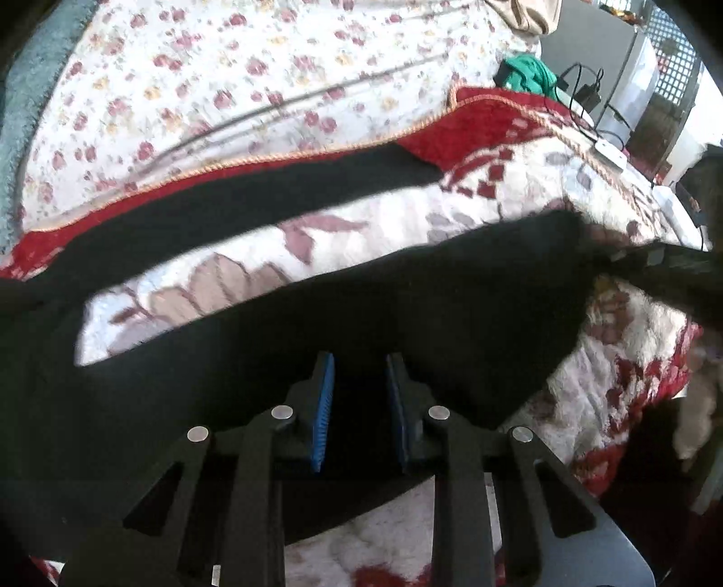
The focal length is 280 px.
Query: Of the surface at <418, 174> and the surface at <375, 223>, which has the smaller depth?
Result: the surface at <375, 223>
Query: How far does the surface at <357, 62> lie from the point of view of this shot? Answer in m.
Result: 0.290 m
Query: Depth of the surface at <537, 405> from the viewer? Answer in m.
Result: 0.144 m
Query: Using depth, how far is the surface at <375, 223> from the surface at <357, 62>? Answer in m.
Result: 0.277 m
